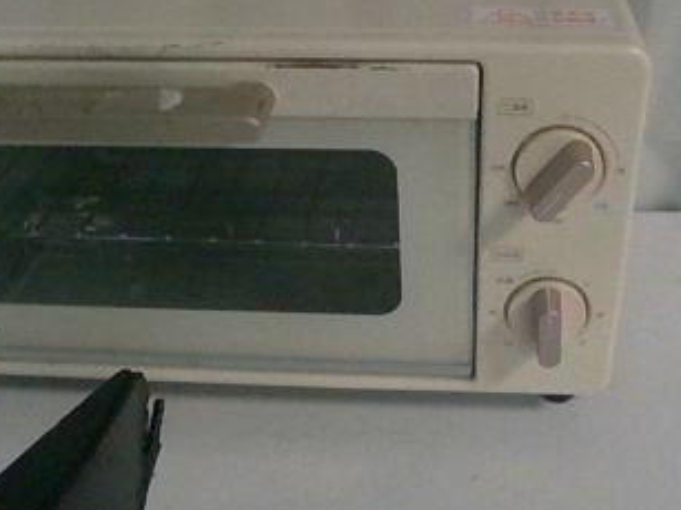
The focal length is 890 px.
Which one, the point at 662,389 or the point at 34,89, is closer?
the point at 34,89

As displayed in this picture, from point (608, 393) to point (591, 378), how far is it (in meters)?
0.058

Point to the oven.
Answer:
(198, 156)

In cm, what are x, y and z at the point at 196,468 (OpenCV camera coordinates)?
(-6.8, 10.1, 43.5)

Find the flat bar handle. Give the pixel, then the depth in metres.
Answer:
(94,105), 0.333 metres

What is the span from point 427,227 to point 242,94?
0.318 feet

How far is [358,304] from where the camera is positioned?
1.329 feet

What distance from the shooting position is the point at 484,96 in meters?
0.332

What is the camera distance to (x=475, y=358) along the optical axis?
0.411 meters

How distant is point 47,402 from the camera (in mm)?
476

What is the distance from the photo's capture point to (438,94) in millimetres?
332

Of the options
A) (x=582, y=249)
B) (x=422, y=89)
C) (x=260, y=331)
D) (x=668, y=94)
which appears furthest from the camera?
(x=668, y=94)

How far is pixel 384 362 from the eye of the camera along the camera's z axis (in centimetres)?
42.4

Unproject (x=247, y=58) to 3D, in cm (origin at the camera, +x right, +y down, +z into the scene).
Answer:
(-3.5, -7.5, 33.3)

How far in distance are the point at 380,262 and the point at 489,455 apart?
11.5 cm

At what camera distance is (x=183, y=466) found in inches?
17.19

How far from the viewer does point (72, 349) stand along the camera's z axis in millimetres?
446

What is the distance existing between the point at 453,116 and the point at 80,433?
0.267 metres

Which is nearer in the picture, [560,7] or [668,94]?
[560,7]
